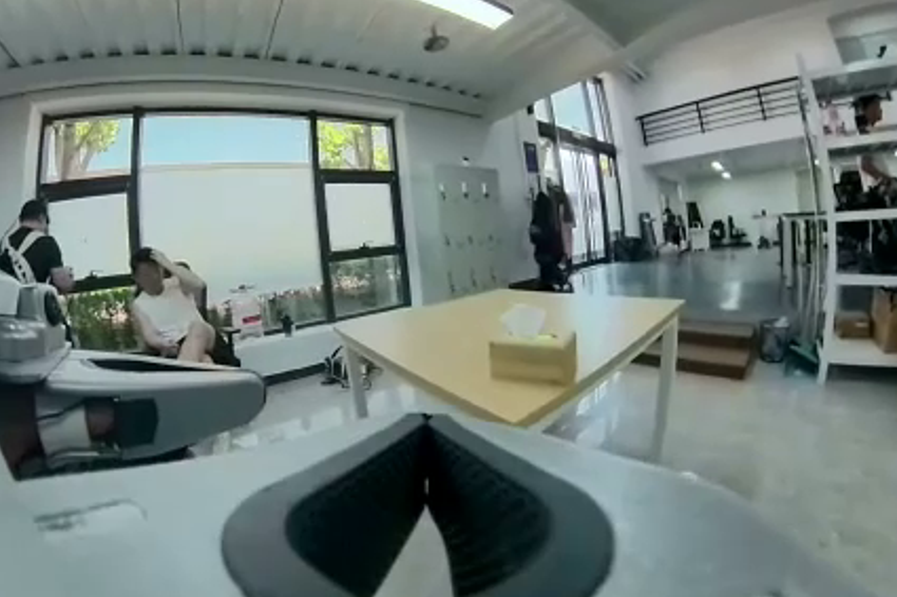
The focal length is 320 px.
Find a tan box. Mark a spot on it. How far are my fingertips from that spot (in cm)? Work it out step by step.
Where the fingertips would meet: at (410, 405), depth: about 10.7 cm
Tan box: at (545, 359), depth: about 56.2 cm
Ahead = object depth - fingertip depth = 56.2 - 10.7 = 45.5 cm
Right of the fingertips: about 22.1 cm
Down from the fingertips: about 14.2 cm
Straight-line distance = sqrt(ahead^2 + right^2 + down^2) = sqrt(45.5^2 + 22.1^2 + 14.2^2) = 52.5 cm
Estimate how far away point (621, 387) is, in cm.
179.2
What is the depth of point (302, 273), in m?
2.882
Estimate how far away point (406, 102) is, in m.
3.213
